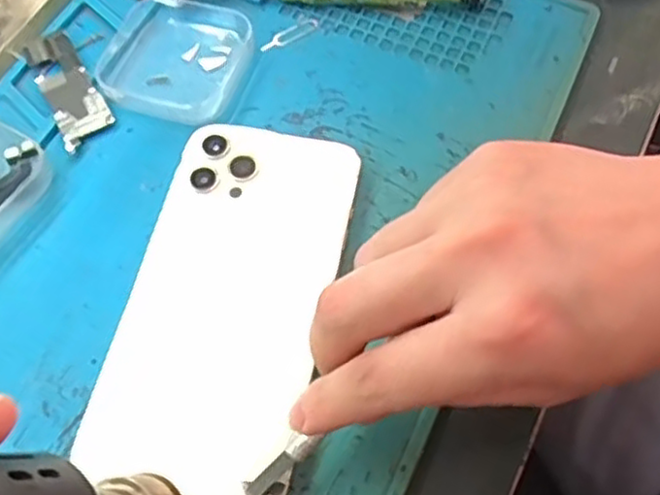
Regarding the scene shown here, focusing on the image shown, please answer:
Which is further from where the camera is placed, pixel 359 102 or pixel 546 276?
pixel 359 102

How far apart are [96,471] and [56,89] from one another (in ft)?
0.604

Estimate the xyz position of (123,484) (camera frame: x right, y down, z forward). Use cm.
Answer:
(-5.4, 6.2, 18.6)

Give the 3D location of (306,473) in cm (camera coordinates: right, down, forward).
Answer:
(-0.8, 8.1, 25.5)

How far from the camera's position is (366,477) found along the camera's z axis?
0.253m

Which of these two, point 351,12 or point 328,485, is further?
point 351,12

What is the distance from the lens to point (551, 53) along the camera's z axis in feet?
1.116

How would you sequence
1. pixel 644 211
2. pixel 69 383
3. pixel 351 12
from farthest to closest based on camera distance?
pixel 351 12 → pixel 69 383 → pixel 644 211

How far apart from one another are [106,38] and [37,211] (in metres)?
0.101

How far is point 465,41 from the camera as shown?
1.142ft

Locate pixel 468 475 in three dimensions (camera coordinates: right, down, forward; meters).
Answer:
(0.050, 0.082, 0.253)

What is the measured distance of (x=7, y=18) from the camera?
1.218ft

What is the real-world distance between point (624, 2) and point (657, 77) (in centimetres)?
5.2

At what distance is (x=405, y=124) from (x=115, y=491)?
0.676ft

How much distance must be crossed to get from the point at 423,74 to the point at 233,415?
0.607ft

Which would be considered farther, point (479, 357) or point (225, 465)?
point (225, 465)

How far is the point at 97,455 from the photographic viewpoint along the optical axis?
0.818ft

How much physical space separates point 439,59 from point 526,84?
44mm

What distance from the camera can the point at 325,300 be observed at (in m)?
0.212

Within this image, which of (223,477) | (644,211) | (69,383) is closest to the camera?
(644,211)

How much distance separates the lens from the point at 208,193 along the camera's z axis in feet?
0.993

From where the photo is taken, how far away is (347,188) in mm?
301

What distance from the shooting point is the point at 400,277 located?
19.7cm
